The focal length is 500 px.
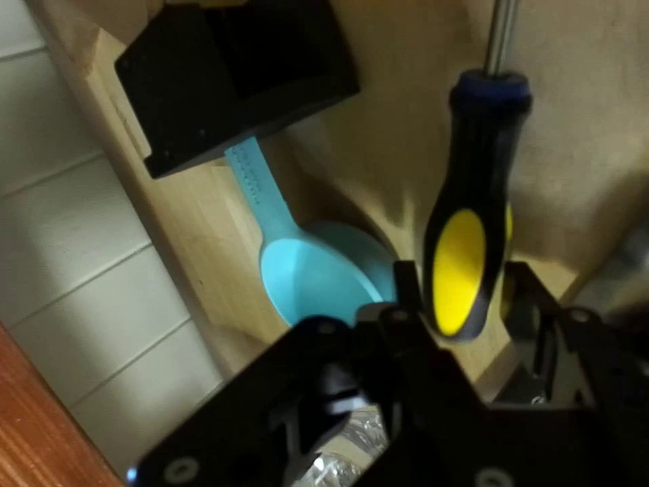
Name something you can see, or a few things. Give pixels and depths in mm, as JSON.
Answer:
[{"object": "screwdriver", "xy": [476, 176], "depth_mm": 135}, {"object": "turquoise scoop", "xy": [309, 276], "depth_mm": 231}, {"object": "black block", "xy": [228, 82], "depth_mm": 163}]

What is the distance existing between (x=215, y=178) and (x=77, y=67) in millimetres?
112

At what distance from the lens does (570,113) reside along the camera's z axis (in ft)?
0.448

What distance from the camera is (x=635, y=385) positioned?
0.089 metres

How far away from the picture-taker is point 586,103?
0.133 metres

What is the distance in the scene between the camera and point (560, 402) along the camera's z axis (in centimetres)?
10.7

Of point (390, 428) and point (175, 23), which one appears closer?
point (390, 428)

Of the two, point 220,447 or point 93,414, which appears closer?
point 220,447

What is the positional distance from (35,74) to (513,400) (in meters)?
0.385

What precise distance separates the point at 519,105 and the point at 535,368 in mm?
71

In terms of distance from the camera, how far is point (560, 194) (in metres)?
0.151

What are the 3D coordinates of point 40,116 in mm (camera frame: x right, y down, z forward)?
(-206, -93, 382)

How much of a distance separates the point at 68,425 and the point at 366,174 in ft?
0.583

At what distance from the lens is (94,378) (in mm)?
429

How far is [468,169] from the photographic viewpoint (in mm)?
135

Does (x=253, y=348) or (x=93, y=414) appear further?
(x=93, y=414)

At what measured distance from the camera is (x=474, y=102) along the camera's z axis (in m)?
0.127

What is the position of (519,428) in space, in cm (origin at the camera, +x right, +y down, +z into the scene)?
(3.5, 3.4, 8.7)
